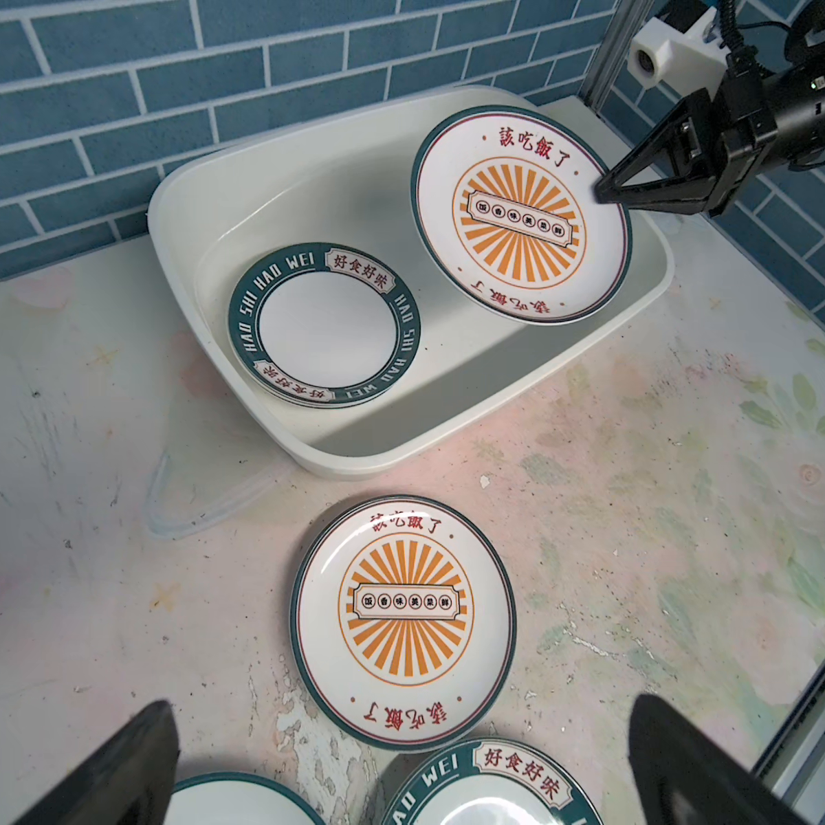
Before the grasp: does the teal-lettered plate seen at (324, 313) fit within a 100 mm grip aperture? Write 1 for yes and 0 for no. 0
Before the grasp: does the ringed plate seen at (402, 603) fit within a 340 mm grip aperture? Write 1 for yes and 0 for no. 1
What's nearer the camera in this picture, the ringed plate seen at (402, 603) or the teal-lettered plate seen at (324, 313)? the ringed plate
